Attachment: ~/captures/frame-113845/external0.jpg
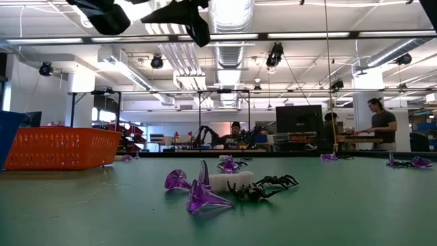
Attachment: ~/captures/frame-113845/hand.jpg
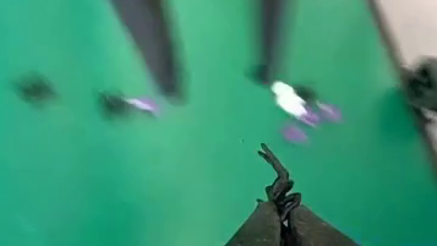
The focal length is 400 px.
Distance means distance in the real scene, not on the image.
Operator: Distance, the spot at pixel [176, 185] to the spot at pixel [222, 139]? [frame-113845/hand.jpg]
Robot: approximately 6.4 centimeters
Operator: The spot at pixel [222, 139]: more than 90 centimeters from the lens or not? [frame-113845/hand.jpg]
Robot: no
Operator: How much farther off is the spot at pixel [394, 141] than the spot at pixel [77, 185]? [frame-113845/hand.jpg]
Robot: approximately 9.5 centimeters
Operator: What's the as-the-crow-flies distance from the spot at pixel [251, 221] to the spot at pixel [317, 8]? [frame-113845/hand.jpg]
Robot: approximately 45.6 centimeters
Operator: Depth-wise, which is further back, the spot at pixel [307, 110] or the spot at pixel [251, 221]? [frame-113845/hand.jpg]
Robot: the spot at pixel [307, 110]
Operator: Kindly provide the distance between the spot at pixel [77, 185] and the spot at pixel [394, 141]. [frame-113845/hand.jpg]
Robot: approximately 32.5 centimeters
